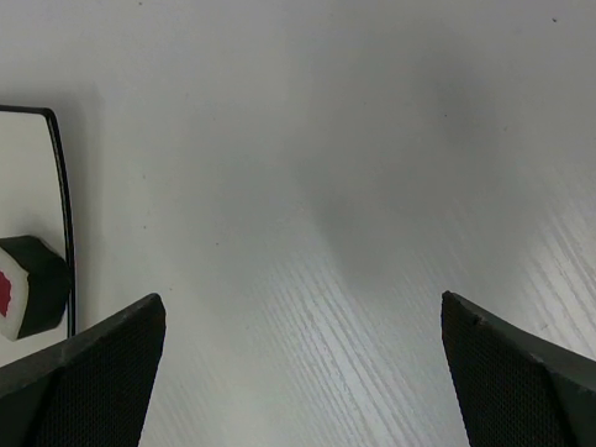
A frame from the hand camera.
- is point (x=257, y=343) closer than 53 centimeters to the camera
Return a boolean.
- true
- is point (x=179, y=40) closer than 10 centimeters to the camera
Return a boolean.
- false
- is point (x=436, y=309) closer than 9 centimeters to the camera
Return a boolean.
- false
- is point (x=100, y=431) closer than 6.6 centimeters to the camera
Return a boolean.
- false
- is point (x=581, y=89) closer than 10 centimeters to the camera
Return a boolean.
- false
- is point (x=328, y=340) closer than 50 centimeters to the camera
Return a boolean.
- true
